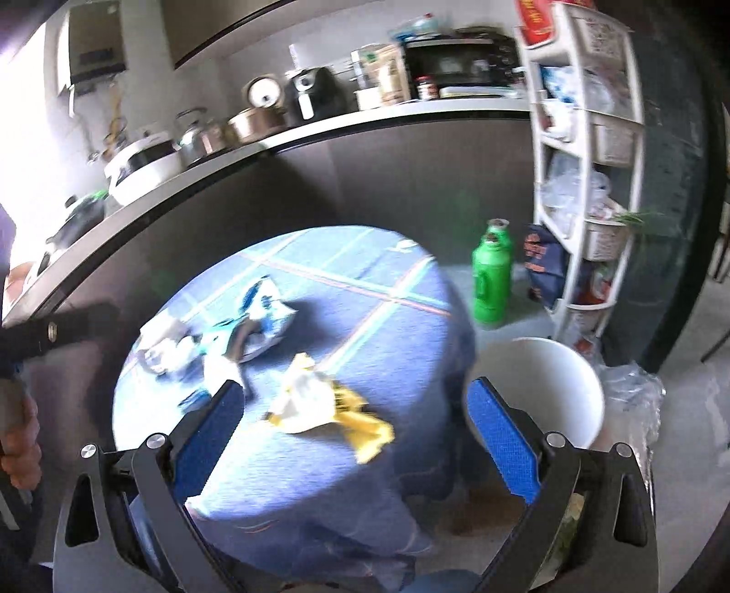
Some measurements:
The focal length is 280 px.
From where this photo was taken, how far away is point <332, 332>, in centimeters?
32.3 cm

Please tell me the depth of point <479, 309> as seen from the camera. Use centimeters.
97.4 cm

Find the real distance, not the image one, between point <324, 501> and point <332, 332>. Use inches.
7.4 in

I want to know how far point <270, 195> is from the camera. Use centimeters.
118.0 cm

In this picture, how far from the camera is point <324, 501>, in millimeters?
180 mm

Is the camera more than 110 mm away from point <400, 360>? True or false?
True

